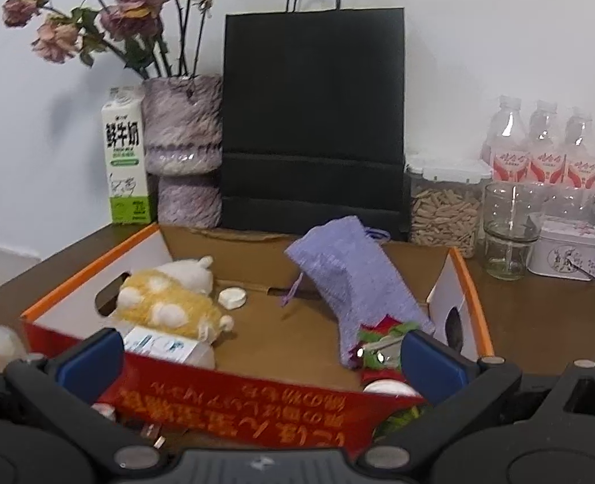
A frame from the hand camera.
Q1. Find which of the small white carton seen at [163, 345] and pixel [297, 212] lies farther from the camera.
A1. pixel [297, 212]

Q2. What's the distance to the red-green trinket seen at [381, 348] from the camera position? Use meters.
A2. approximately 0.317 m

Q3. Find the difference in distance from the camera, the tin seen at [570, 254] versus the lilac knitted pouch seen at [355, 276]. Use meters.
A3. approximately 0.120 m

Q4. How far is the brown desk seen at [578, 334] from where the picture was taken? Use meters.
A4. approximately 0.376 m

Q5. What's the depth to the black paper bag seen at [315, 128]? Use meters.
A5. approximately 0.550 m

